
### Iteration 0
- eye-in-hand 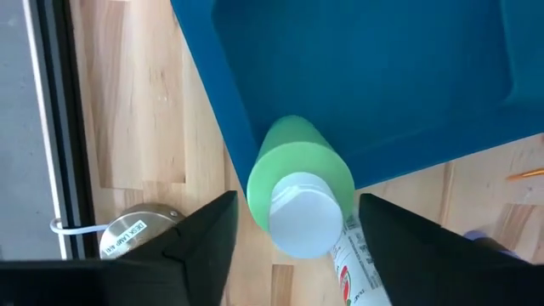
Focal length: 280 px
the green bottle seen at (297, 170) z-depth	0.118 m.

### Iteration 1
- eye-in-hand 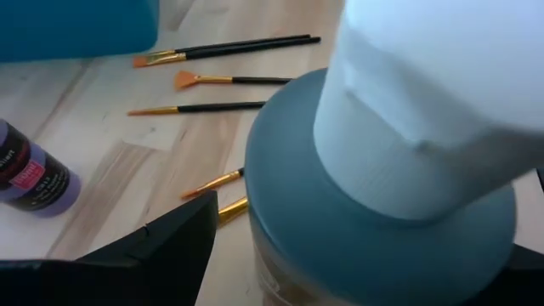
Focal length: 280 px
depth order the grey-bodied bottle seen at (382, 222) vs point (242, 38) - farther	Point (242, 38).
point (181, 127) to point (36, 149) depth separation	0.064 m.
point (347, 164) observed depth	0.053 m.
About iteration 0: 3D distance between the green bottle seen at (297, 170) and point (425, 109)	0.186 m.

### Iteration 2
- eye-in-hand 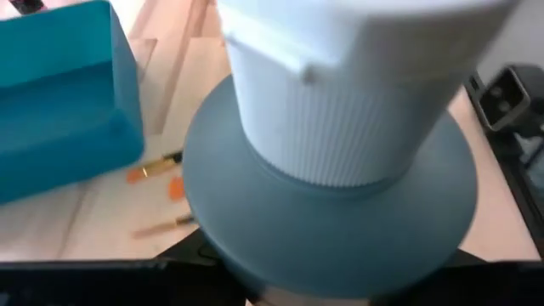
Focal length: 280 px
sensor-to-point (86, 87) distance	0.324 m.
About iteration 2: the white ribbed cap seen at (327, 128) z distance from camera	0.046 m.
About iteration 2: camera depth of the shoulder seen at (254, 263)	0.053 m.
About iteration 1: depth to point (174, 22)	0.271 m.
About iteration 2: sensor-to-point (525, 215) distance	0.220 m.
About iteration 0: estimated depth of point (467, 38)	0.233 m.
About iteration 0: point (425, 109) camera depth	0.246 m.
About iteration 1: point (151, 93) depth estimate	0.225 m.
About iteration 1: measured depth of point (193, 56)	0.246 m.
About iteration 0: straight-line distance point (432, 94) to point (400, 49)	0.050 m.
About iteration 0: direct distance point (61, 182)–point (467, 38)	0.386 m.
